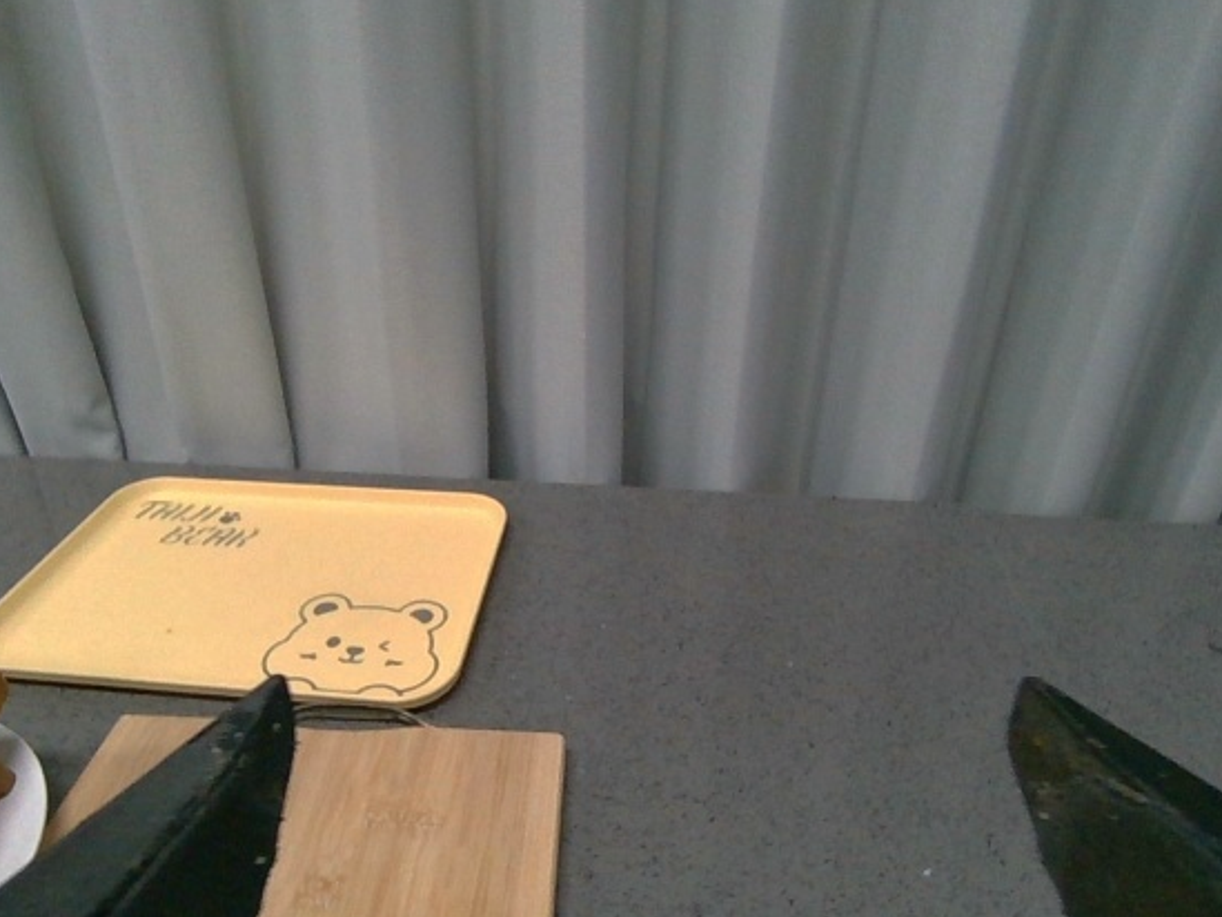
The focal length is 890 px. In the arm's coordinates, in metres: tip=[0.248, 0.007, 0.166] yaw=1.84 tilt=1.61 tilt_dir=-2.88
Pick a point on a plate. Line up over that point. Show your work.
Plate: pixel (16, 824)
Where the gripper would land: below the picture
Gap right in the picture ≈ -0.265 m
Gap up in the picture ≈ 0.209 m
Picture right, in the arm's axes = (cos(yaw), sin(yaw)) = (cos(1.84), sin(1.84)) = (-0.266, 0.964)
Picture up, in the arm's axes = (-sin(yaw), cos(yaw)) = (-0.964, -0.266)
Move = gap right * picture right + gap up * picture up = -0.265 * (-0.266, 0.964) + 0.209 * (-0.964, -0.266) = (-0.131, -0.311) m
Goal = tip + move = (0.248, 0.007) + (-0.131, -0.311) = (0.117, -0.304) m
Length of the move = sqrt((-0.131)^2 + (-0.311)^2) = 0.337 m
Already lined up (within 0.02 m)? 0.337 >= 0.02, so no
